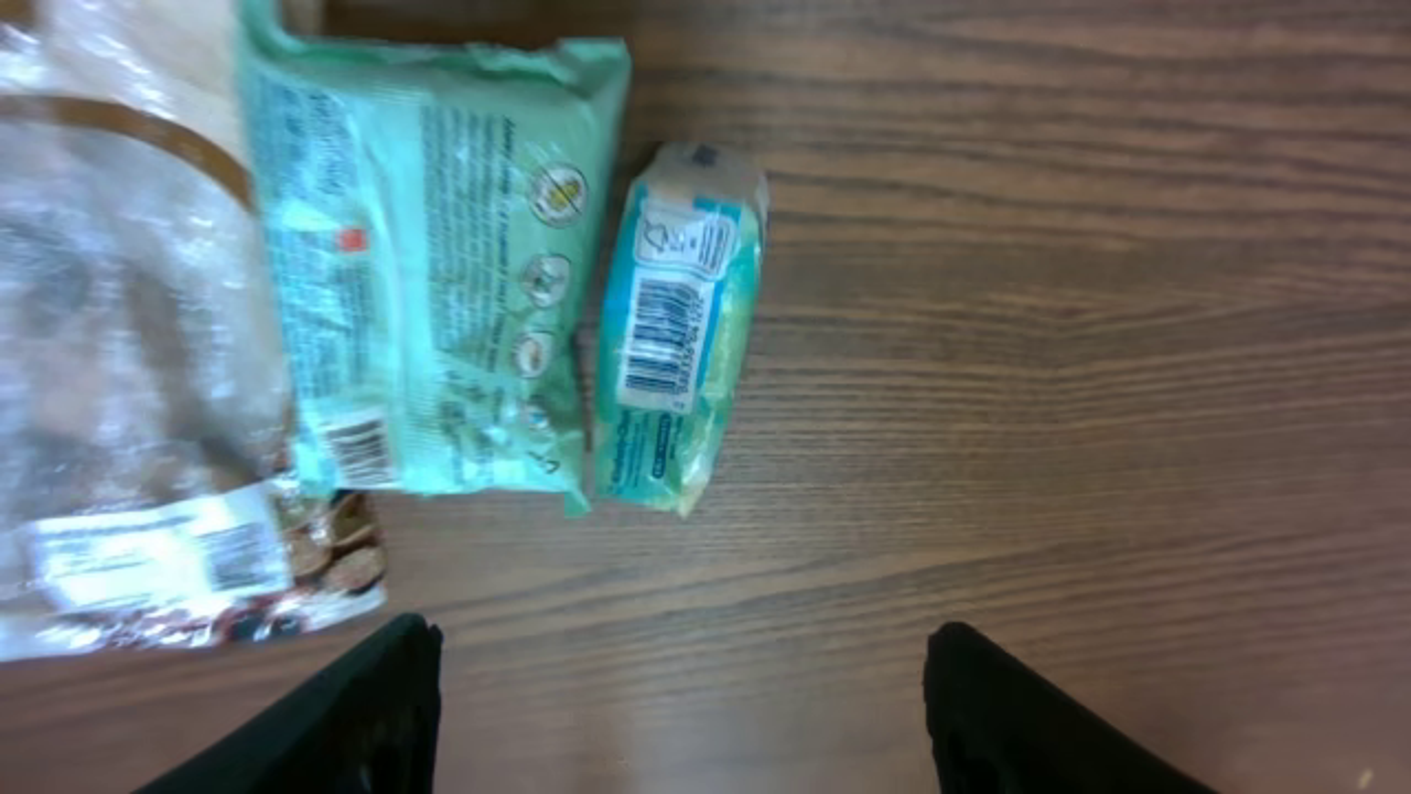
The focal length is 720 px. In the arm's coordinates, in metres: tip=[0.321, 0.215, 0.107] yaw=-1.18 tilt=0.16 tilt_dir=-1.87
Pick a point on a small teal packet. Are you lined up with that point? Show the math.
Small teal packet: at (671, 331)
Going straight down, the gripper lands at: (662, 403)
Offset right in the picture ≈ 0.002 m
Offset up in the picture ≈ 0.016 m
Picture right, in the arm's axes = (cos(yaw), sin(yaw)) = (cos(-1.18), sin(-1.18)) = (0.381, -0.925)
Picture up, in the arm's axes = (-sin(yaw), cos(yaw)) = (0.925, 0.381)
Move = offset right × picture right + offset up × picture up = 0.002 × (0.381, -0.925) + 0.016 × (0.925, 0.381) = (0.016, 0.004) m
Goal = tip + move = (0.321, 0.215) + (0.016, 0.004) = (0.337, 0.219) m
Length of the move = √(0.016² + 0.004²) = 0.016 m
Lined up (within 0.02 m)? 0.016 < 0.02, so yes
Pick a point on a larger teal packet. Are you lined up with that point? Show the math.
Larger teal packet: at (431, 263)
Going straight down, the gripper lands at: (662, 403)
Offset right in the picture ≈ -0.047 m
Offset up in the picture ≈ 0.024 m
Picture right, in the arm's axes = (cos(yaw), sin(yaw)) = (cos(-1.18), sin(-1.18)) = (0.381, -0.925)
Picture up, in the arm's axes = (-sin(yaw), cos(yaw)) = (0.925, 0.381)
Move = offset right × picture right + offset up × picture up = -0.047 × (0.381, -0.925) + 0.024 × (0.925, 0.381) = (0.004, 0.053) m
Goal = tip + move = (0.321, 0.215) + (0.004, 0.053) = (0.325, 0.268) m
Length of the move = √(0.004² + 0.053²) = 0.053 m
Lined up (within 0.02 m)? 0.053 ≥ 0.02, so no
